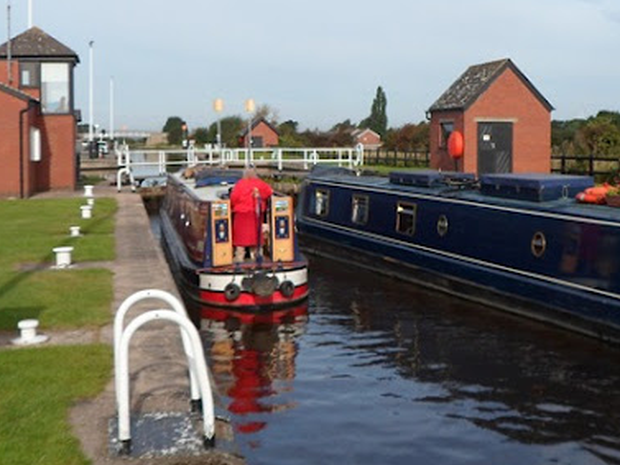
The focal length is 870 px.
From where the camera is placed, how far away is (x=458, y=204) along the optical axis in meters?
15.9

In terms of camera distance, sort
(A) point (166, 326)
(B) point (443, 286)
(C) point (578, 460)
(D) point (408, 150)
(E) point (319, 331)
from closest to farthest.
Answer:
(C) point (578, 460) < (A) point (166, 326) < (E) point (319, 331) < (B) point (443, 286) < (D) point (408, 150)

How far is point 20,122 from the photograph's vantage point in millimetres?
28866

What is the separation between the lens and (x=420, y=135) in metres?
57.5

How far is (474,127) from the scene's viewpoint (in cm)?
3288

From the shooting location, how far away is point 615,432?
28.3 ft

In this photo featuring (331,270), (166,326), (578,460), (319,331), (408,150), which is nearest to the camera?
(578,460)

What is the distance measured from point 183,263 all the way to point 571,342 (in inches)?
299

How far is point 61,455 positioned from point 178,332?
4.16 metres

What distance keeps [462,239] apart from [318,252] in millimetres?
6790

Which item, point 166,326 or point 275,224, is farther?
point 275,224

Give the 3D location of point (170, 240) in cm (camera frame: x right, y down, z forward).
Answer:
(-326, 18, 2098)

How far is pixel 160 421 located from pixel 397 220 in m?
11.7

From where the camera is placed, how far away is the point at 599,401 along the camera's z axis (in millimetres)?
9623

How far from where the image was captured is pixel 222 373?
1121cm

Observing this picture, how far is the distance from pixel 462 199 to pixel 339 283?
348 cm

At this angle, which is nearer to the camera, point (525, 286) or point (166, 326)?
point (166, 326)

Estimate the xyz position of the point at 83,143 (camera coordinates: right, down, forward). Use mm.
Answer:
(-14746, -5878, 58515)

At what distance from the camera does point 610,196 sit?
42.3 feet

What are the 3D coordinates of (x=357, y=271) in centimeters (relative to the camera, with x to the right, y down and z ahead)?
(108, 87, 1935)

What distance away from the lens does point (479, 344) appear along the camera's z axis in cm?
1245

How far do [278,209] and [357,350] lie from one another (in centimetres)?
380

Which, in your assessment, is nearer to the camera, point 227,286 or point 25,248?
point 227,286
